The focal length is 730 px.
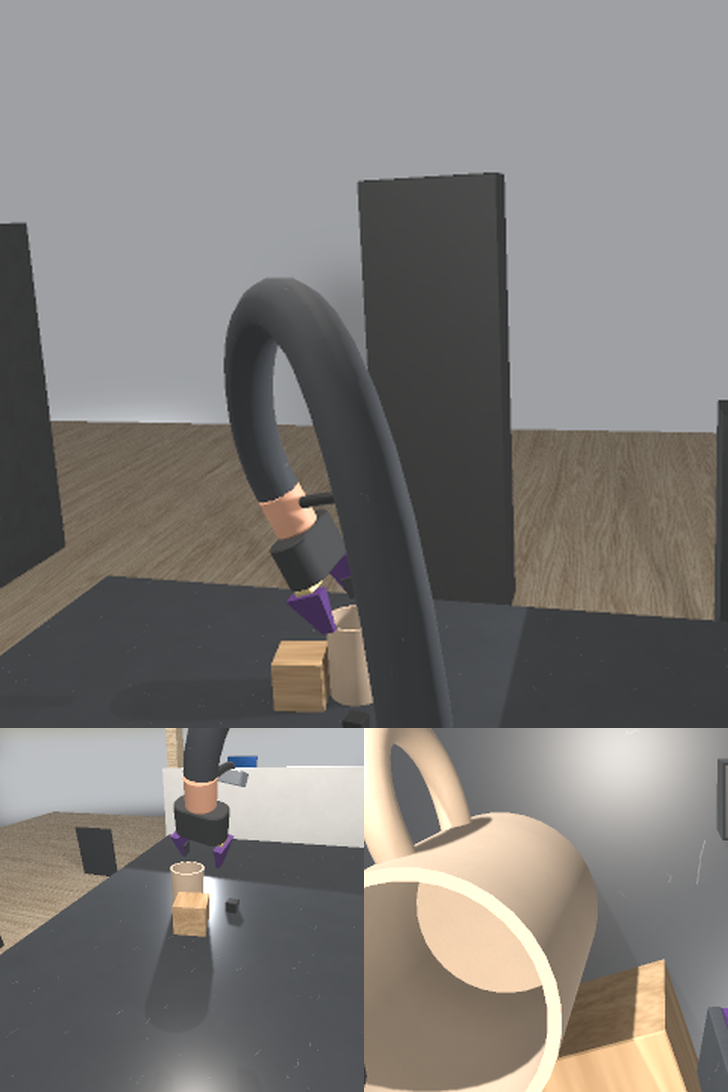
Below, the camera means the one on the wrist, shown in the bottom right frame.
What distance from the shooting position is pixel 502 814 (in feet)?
0.777

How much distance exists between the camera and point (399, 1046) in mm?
200

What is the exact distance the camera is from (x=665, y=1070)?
0.630 ft

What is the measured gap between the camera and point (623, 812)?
235mm

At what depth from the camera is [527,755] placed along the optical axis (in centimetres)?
23.5

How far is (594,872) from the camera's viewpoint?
0.241 meters
